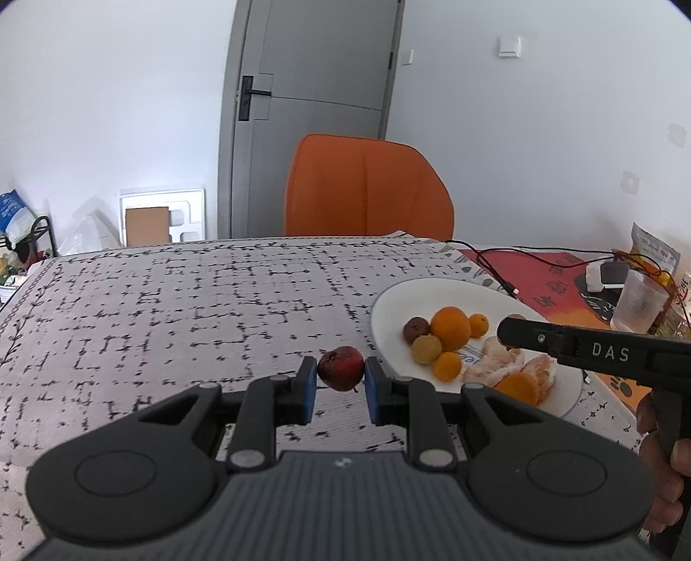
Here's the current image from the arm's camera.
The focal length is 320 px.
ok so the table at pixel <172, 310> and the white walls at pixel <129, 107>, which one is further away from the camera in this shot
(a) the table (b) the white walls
(b)
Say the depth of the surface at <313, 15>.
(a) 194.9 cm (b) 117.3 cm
(b)
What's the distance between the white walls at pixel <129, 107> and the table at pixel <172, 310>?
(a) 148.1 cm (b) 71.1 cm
(a)
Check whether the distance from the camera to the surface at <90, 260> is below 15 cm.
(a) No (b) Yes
(a)
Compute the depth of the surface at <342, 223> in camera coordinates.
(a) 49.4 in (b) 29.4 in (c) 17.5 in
(b)
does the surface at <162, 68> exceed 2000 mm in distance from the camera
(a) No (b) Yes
(a)
